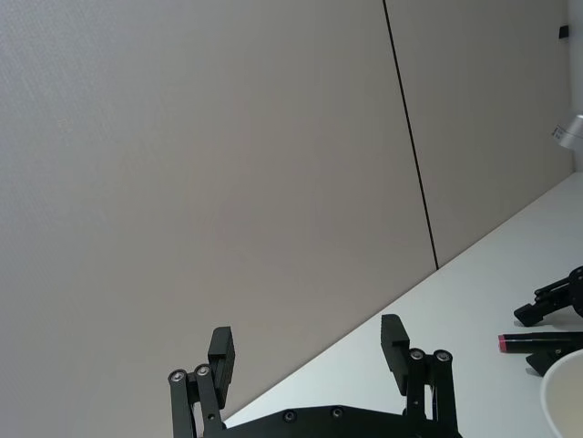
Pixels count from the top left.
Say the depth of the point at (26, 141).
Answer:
~0.262 m
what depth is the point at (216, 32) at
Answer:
~0.324 m
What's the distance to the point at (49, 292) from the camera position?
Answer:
~0.280 m
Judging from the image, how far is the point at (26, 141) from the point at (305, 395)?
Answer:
~0.335 m
